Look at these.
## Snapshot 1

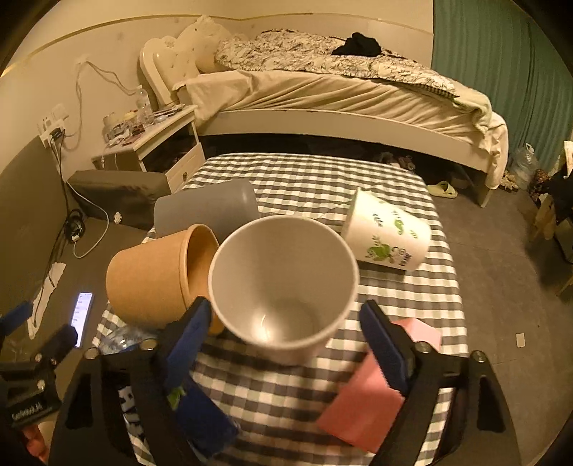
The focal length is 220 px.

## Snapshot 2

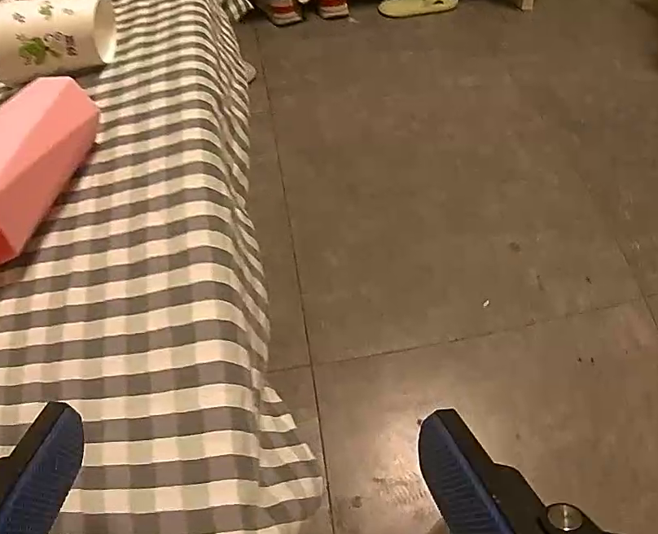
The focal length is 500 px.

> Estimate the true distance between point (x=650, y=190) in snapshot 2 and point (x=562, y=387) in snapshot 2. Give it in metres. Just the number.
0.526
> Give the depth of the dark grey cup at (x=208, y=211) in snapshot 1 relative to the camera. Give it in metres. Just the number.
0.192
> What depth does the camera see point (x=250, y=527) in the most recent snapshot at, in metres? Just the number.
0.155
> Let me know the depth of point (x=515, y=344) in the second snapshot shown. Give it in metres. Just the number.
0.738
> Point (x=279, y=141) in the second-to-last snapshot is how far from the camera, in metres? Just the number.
1.346
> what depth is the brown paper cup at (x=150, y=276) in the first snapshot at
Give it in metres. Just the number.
0.131
